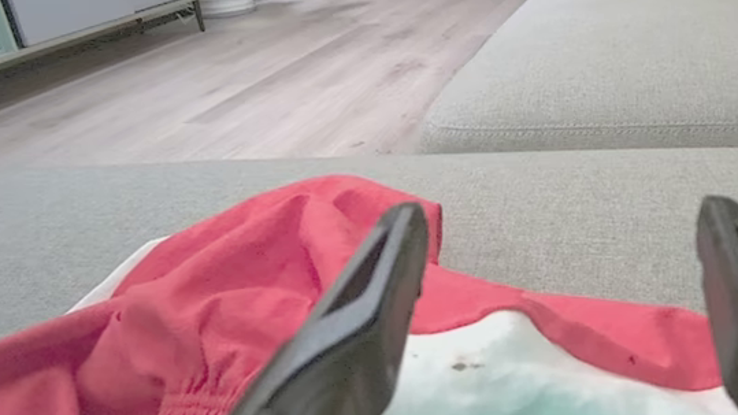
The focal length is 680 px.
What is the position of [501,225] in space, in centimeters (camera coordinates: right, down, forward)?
(7.4, 1.1, 38.2)

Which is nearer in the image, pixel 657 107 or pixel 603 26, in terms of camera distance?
pixel 657 107

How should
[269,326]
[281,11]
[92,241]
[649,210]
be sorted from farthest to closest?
[281,11], [92,241], [649,210], [269,326]

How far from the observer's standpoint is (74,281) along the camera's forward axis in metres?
0.424

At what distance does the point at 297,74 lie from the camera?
91.87 inches

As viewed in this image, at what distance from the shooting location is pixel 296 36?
2.885 metres

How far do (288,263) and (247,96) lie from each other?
1.988 metres

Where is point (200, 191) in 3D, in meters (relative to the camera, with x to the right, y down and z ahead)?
(-0.114, -0.013, 0.525)

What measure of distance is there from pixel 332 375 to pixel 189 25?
3544 millimetres

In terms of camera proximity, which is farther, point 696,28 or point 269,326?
point 696,28

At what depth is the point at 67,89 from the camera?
8.475ft

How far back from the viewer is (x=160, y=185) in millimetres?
553

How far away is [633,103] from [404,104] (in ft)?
4.076

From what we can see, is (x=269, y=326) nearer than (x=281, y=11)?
Yes

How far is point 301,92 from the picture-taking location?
83.09 inches

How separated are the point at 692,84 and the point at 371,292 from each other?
64.8 cm

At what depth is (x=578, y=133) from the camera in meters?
0.648

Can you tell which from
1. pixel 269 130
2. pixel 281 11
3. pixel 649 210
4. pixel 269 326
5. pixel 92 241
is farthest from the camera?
pixel 281 11

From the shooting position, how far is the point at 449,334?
0.175m

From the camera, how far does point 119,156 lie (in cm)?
184.2

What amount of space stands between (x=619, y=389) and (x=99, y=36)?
3500mm

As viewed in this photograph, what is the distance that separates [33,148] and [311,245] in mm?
1974

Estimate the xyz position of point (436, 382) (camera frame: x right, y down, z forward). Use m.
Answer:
(0.016, 0.041, 0.161)
